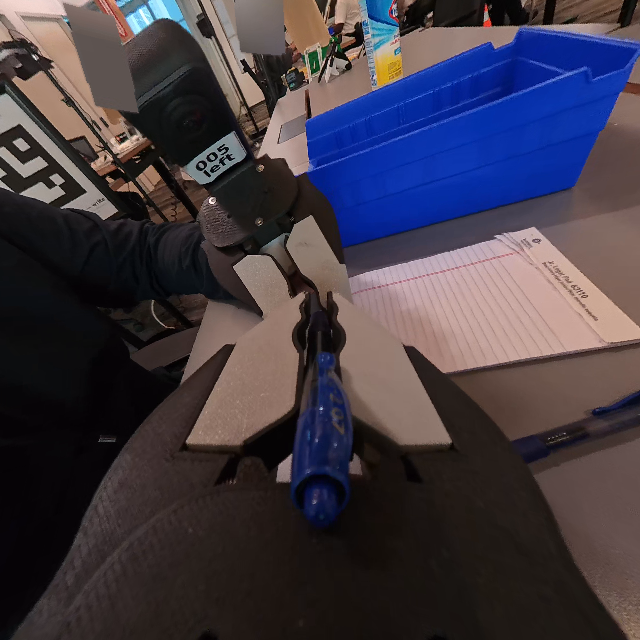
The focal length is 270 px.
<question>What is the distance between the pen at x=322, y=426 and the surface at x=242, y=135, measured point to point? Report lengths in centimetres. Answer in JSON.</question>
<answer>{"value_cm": 18.0}</answer>
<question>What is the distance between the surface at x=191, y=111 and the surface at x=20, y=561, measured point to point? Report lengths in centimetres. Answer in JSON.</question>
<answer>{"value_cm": 37.1}</answer>
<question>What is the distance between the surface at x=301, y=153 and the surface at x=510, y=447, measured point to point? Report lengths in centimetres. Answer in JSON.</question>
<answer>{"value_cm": 74.4}</answer>
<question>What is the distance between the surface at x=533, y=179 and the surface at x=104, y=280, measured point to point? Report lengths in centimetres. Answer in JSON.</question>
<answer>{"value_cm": 51.1}</answer>
